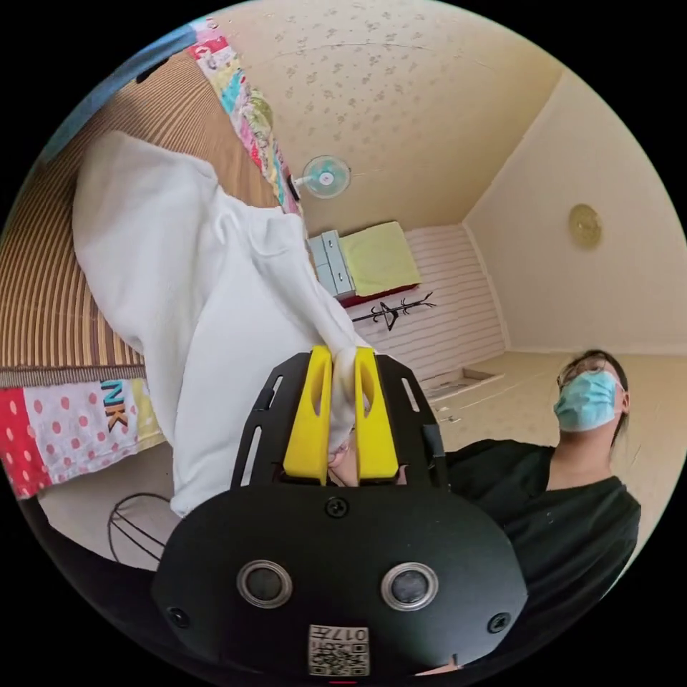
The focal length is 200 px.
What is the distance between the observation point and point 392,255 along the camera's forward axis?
2589 millimetres

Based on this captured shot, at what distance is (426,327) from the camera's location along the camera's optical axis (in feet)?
9.35

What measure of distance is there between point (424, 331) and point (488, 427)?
1.91 m

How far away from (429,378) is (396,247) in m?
1.96

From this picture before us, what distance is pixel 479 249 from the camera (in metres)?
2.68

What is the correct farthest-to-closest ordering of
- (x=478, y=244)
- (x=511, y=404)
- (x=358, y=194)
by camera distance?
(x=478, y=244) → (x=358, y=194) → (x=511, y=404)

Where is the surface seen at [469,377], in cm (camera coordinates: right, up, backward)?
(176.4, -37.5, -257.8)

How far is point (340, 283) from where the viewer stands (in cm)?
250.2

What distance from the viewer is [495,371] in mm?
2062

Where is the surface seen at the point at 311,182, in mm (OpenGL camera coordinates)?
(-296, 1400, -1317)

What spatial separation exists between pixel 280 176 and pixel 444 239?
2.80m

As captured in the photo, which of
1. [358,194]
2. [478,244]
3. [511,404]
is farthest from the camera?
[478,244]

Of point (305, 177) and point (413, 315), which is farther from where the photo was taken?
point (413, 315)

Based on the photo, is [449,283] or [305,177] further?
[449,283]

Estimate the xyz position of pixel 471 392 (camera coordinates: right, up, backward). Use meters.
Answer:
(1.276, -0.420, -1.810)

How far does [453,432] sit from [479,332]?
2139mm

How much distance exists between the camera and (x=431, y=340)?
2.85m

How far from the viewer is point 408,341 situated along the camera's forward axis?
2.89 meters

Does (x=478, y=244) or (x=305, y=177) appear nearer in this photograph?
(x=305, y=177)

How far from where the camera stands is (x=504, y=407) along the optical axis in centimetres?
125.7

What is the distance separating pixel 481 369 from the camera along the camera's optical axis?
2.34 m

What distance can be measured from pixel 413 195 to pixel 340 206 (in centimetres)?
97.0

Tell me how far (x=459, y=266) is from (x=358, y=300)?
1.76 metres
